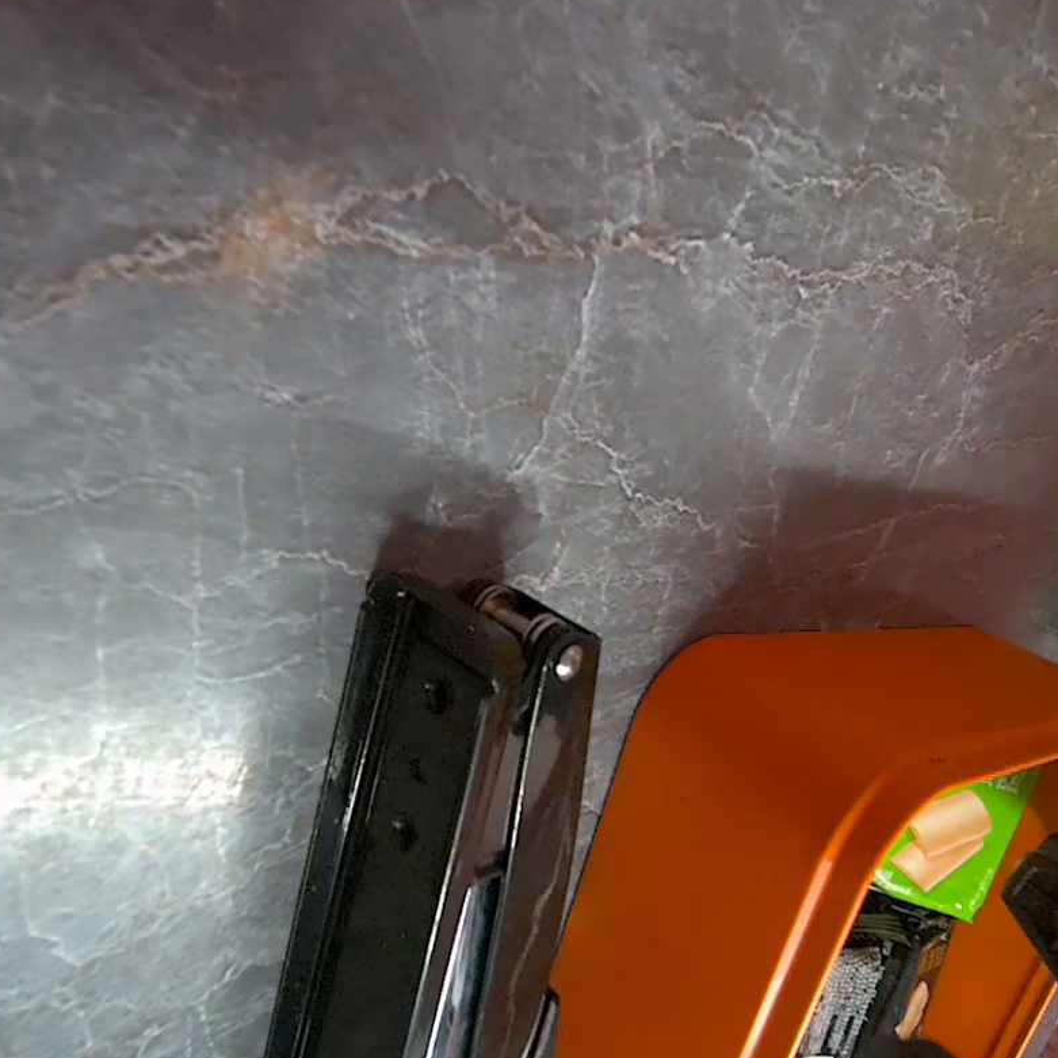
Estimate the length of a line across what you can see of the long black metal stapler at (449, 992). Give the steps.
Actual span ≈ 5.7 cm
Edge pixels: (285, 957), (550, 1014)
Span in pixels = sqrt((550 - 285)^2 + (1014 - 957)^2) = 271 px
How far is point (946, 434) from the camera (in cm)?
25.1
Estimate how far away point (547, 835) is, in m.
0.169
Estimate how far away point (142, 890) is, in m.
0.153
